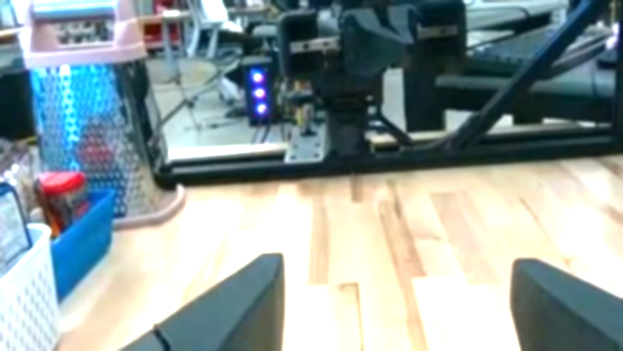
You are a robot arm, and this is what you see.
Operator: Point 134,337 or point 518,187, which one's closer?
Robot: point 134,337
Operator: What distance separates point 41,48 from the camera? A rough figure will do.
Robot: 626 mm
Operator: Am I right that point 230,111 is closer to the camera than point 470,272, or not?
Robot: no
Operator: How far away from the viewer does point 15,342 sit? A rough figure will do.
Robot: 390 mm
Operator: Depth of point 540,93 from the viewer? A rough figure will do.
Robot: 812 mm
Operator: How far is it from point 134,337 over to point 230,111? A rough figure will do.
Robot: 3059 mm
